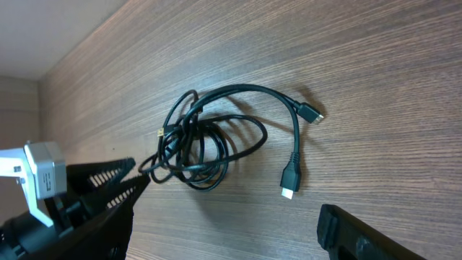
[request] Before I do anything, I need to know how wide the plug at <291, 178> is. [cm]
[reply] 2.0 centimetres
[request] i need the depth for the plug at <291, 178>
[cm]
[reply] 25.8 centimetres
